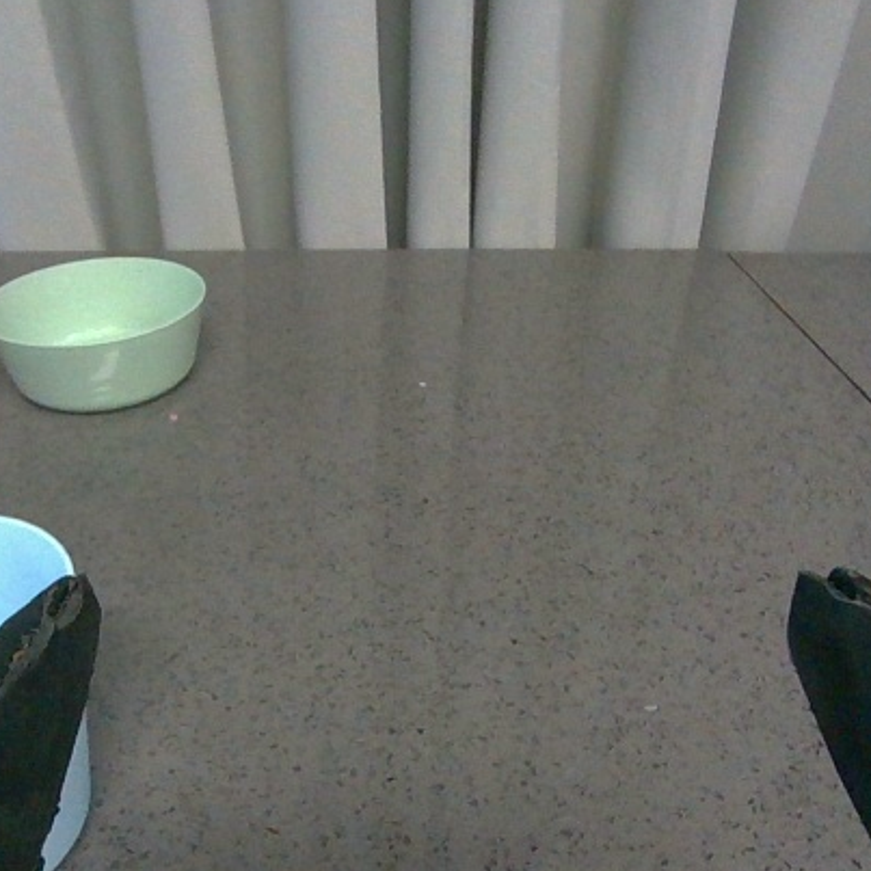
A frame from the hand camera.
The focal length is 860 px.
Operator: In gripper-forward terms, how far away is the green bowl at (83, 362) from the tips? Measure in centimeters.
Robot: Something like 29.3 cm.
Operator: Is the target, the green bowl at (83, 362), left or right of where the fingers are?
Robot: Easy: left.
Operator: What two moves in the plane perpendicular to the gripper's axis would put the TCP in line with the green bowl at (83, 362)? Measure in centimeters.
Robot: Go 13.8 cm left and 12.3 cm down.
